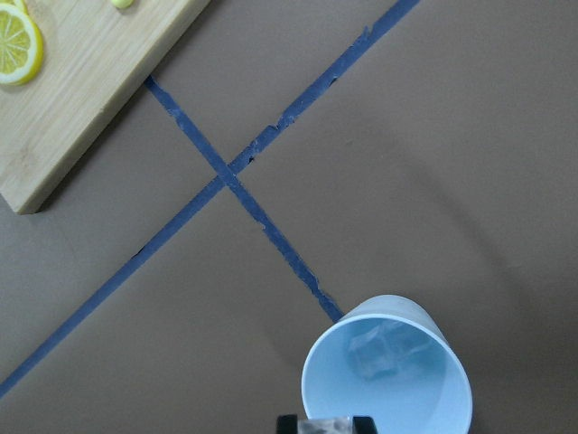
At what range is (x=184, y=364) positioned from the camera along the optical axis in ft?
1.04

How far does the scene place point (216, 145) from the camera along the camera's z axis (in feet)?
0.98

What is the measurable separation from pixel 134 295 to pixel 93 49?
18.6 centimetres

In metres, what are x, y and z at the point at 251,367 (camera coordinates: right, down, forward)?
(-0.028, 0.109, 0.300)

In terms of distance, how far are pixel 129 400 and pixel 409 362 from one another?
222 millimetres

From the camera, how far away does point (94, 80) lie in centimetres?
30.6

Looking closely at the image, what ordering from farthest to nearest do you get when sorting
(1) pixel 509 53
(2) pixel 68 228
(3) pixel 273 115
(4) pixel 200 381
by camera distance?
(2) pixel 68 228, (4) pixel 200 381, (3) pixel 273 115, (1) pixel 509 53

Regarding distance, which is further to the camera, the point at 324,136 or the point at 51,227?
the point at 51,227

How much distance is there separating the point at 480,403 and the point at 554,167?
5.82 inches

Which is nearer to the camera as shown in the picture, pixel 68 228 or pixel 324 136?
pixel 324 136

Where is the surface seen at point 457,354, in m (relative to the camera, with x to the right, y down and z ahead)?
(0.104, 0.086, 0.258)

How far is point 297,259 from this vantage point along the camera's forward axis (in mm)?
285

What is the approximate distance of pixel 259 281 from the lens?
29.4 cm

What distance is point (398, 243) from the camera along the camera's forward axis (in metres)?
0.27

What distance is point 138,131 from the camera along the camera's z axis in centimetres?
31.5

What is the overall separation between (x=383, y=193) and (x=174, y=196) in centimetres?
15.1

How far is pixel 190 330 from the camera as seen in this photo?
1.027 ft

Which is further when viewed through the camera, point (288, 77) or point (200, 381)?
point (200, 381)

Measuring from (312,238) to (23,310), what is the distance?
266 millimetres

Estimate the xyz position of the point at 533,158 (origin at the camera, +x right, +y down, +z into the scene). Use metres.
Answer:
(0.140, -0.033, 0.240)

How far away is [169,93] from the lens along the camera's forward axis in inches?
12.04

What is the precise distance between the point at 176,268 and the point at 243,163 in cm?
9.5

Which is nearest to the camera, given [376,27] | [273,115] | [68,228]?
[376,27]
